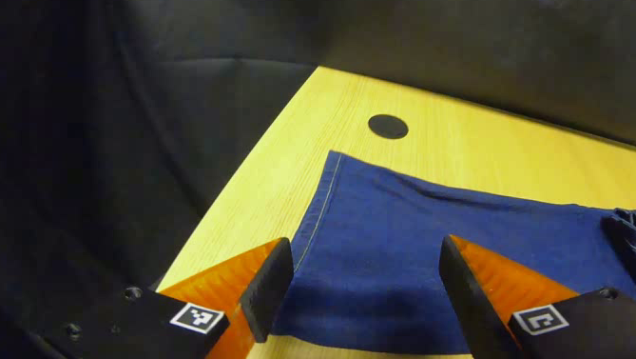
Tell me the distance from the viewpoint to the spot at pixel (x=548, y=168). around 34.5 centimeters
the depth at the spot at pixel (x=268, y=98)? around 52.9 centimeters
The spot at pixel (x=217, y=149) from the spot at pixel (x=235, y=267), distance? around 50.5 centimeters
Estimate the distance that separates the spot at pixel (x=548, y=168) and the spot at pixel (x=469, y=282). around 36.1 centimeters
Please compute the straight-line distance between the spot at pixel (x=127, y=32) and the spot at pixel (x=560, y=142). around 77.3 centimeters
